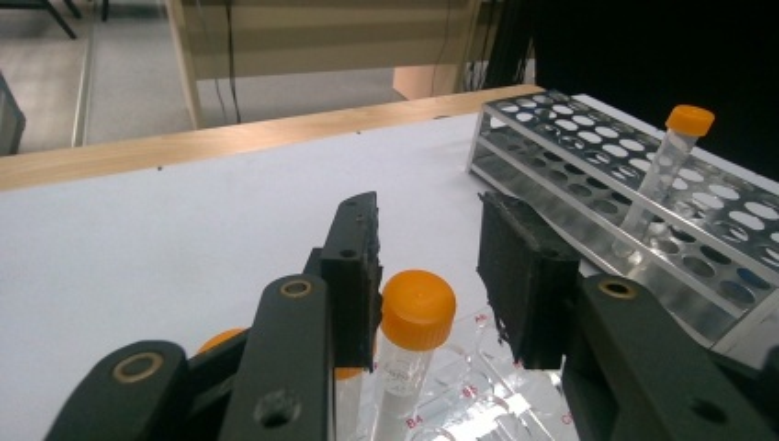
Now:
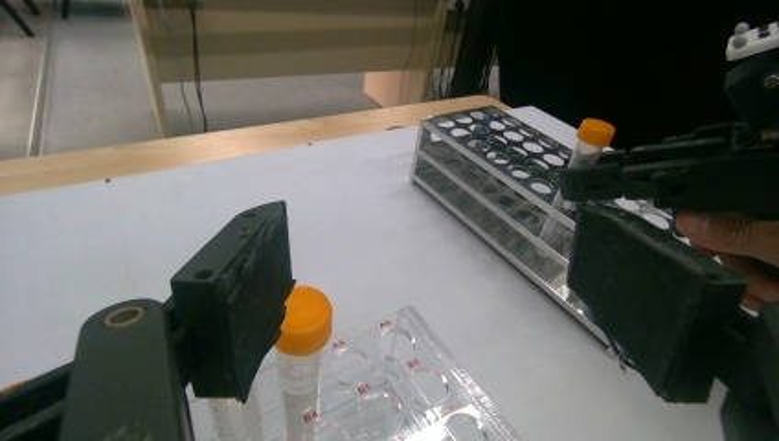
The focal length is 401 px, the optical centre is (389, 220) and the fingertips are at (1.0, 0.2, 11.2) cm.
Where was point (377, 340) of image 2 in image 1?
[474, 336]
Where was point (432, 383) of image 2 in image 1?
[540, 385]
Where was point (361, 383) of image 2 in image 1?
[462, 384]
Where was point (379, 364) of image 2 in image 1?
[478, 363]
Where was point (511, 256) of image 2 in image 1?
[582, 246]
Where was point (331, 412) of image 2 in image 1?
[435, 416]
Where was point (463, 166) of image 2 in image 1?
[527, 153]
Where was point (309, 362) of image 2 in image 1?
[422, 360]
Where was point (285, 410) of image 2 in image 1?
[382, 413]
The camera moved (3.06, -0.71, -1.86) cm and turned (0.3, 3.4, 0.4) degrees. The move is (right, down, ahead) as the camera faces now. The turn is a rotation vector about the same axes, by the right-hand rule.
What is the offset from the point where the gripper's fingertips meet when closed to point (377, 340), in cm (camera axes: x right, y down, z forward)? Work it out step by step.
In image 1: (474, 336)
Lens distortion: small
Corrected for the turn = (474, 336) rotated by (-0.3, -3.4, -0.4) degrees = (450, 337)
Disparity in x = 450 - 377 = 73 px
Pixels from centre = 450 - 389 = 61 px
Depth = (focal length · move right - pixels from centre · move ahead) / disparity = (401 · 3.06 - 61 · (-1.86)) / 73 = (1227.06 - (-113.46)) / 73 = 1340.52 / 73 = 18.4 cm
Right of the camera = (x - centre x) · depth / focal length = (377 - 389) · 18.4 / 401 = -0.6 cm
Down from the camera = (y - centre y) · depth / focal length = (340 - 220) · 18.4 / 401 = 5.5 cm
From the fingertips = (right, down, depth) - fingertips = (-0.6, 5.5, 18.4) - (1.0, 0.2, 11.2) = (-1.6, 5.3, 7.2) cm
Would closing now pinch that exact spot? no
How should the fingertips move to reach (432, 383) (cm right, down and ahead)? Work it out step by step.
In image 1: (540, 385)
Lens distortion: small
Corrected for the turn = (540, 385) rotated by (-0.3, -3.4, -0.4) degrees = (515, 383)
Disparity in x = 515 - 432 = 83 px
Pixels from centre = 515 - 389 = 126 px
Depth = (focal length · move right - pixels from centre · move ahead) / disparity = (401 · 3.06 - 126 · (-1.86)) / 83 = (1227.06 - (-234.36)) / 83 = 1461.42 / 83 = 17.6 cm
Right of the camera = (x - centre x) · depth / focal length = (432 - 389) · 17.6 / 401 = 1.9 cm
Down from the camera = (y - centre y) · depth / focal length = (383 - 220) · 17.6 / 401 = 7.2 cm
From the fingertips = (right, down, depth) - fingertips = (1.9, 7.2, 17.6) - (1.0, 0.2, 11.2) = (0.9, 7.0, 6.4) cm
Would closing now pinch that exact spot? no
